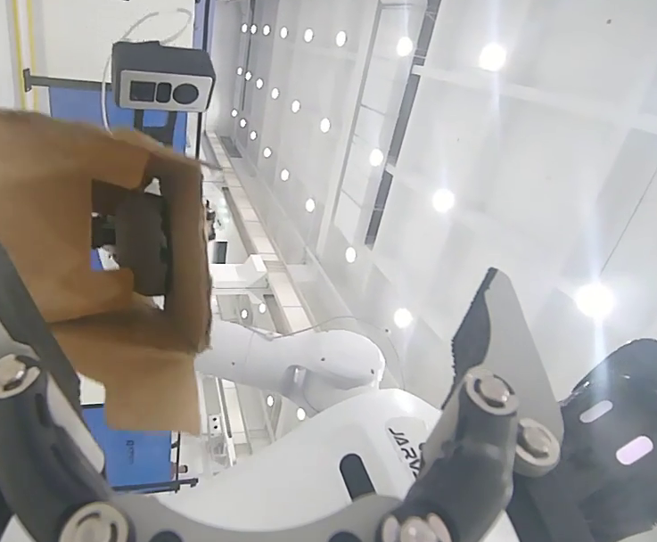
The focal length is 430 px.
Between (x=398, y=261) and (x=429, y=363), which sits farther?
(x=398, y=261)

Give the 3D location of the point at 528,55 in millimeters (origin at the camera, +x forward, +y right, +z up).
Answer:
(4723, 2130, 2298)

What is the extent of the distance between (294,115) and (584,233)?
558.4 cm

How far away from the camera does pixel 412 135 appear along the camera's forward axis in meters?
6.088

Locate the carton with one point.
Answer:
(91, 239)

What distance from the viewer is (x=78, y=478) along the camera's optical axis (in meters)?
0.063

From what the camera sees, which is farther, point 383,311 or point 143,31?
point 383,311

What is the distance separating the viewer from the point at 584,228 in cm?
444.3

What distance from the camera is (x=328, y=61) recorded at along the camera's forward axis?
7375 mm

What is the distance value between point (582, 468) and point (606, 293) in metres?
4.500

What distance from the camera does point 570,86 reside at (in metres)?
4.424

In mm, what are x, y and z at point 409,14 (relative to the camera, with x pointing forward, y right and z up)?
(6010, 1154, 3608)

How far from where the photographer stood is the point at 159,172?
16.9cm

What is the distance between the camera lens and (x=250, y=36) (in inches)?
339.04

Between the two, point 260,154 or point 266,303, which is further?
point 260,154

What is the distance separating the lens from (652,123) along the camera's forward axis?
3.959 m

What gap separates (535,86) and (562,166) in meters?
0.926

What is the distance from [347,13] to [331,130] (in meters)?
1.916
